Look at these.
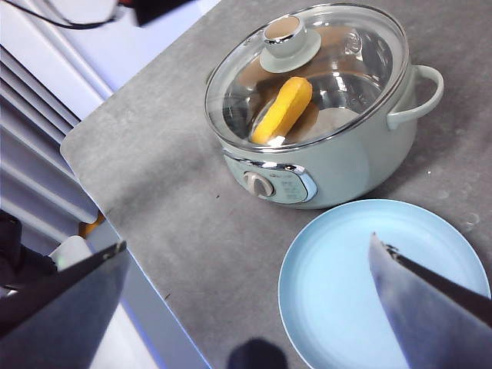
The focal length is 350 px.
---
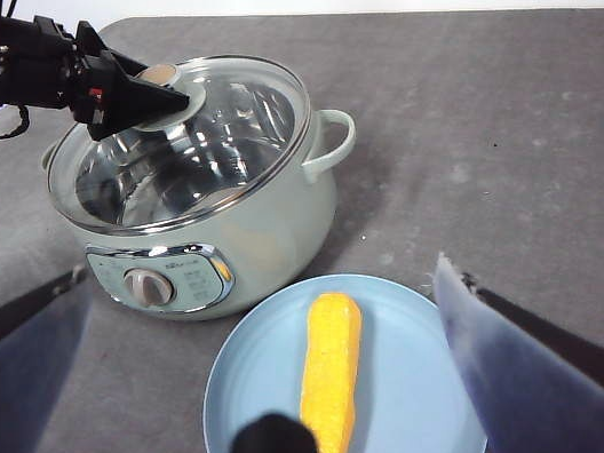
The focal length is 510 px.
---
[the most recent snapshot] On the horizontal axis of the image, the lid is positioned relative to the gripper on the left.
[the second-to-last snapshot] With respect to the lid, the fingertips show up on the left side of the frame.
